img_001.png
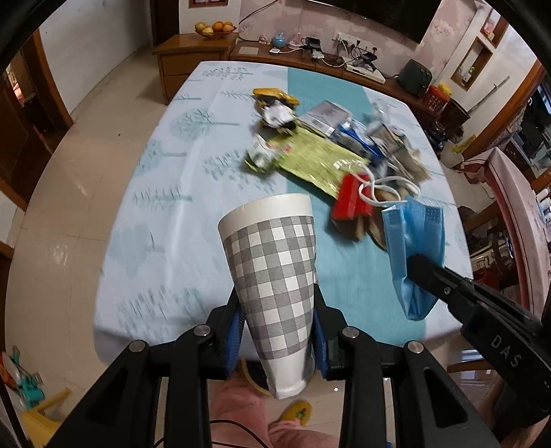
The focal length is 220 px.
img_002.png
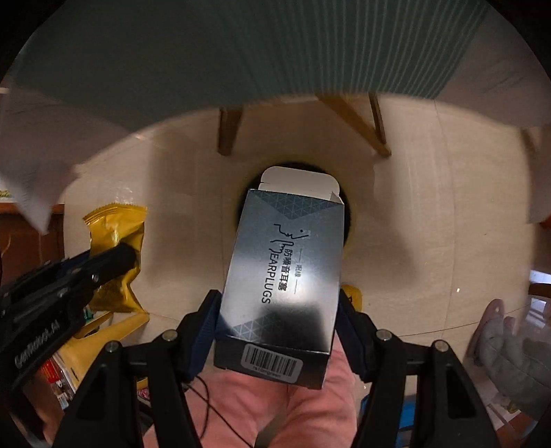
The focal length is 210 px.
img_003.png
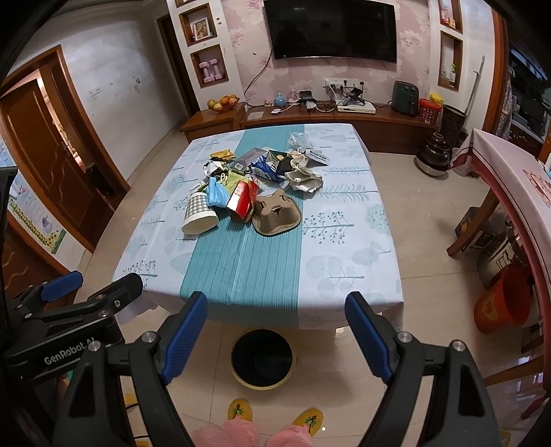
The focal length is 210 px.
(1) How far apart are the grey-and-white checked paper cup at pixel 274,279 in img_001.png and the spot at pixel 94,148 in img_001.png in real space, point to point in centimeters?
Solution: Around 175 centimeters.
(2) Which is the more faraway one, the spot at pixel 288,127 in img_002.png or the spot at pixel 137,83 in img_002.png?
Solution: Looks like the spot at pixel 288,127 in img_002.png.
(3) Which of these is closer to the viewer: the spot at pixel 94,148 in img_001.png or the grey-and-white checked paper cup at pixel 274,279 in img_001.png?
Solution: The grey-and-white checked paper cup at pixel 274,279 in img_001.png.
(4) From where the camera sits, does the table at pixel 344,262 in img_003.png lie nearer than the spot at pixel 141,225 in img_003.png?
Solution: Yes.
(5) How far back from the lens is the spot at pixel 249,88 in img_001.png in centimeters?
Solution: About 44 centimeters.
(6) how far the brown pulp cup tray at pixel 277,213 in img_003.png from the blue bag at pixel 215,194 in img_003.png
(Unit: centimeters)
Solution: Looks like 15 centimeters.
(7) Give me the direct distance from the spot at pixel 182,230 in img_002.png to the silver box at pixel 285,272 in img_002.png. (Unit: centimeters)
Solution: Roughly 72 centimeters in a straight line.
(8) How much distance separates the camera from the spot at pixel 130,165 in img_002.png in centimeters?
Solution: 82 centimeters from the camera.
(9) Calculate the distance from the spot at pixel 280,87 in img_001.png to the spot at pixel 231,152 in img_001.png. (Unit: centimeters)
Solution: Looks like 26 centimeters.
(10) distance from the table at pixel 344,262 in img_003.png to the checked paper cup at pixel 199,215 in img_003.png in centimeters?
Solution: It comes to 31 centimeters.
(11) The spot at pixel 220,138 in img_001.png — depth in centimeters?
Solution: About 35 centimeters.
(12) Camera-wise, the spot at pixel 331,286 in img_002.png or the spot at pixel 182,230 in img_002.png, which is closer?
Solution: That would be the spot at pixel 331,286 in img_002.png.
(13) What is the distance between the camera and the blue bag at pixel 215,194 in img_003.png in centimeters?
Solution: I'd estimate 46 centimeters.
